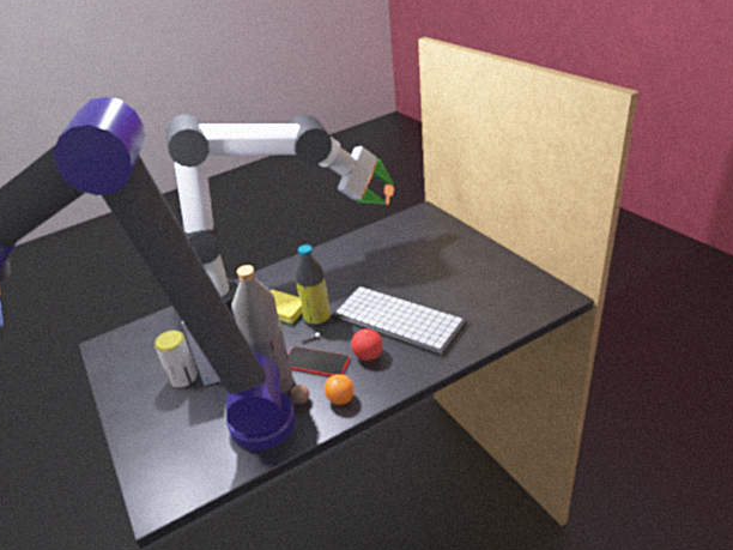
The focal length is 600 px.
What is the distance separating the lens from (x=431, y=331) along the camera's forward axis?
4.602ft

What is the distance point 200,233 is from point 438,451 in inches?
51.83

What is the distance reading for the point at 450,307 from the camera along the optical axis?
149.3 centimetres

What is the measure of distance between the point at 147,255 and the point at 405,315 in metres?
0.700

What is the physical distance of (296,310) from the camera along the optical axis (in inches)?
58.63

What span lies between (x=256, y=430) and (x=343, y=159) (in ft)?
2.243

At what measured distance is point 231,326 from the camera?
1.060m

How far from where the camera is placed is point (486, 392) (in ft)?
6.840

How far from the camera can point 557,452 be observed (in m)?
1.857

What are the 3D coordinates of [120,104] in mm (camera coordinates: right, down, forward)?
(-368, -255, 863)

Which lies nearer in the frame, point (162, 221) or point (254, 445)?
point (162, 221)

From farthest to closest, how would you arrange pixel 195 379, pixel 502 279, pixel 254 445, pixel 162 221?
pixel 502 279 → pixel 195 379 → pixel 254 445 → pixel 162 221

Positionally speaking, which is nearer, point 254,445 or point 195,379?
point 254,445

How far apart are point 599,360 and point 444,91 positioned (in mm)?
1463

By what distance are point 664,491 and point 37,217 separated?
2062mm

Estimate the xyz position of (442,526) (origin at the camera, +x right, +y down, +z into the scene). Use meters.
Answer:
(0.248, 0.833, 2.022)

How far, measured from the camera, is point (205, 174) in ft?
4.526

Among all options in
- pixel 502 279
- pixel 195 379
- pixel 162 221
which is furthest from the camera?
pixel 502 279

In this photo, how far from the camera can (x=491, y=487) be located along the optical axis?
83.87 inches

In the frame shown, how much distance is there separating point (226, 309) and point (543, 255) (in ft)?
2.844

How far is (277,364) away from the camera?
1253mm

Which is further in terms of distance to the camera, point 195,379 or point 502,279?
point 502,279

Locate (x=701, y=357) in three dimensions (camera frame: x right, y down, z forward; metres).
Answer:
(1.330, 0.330, 2.545)
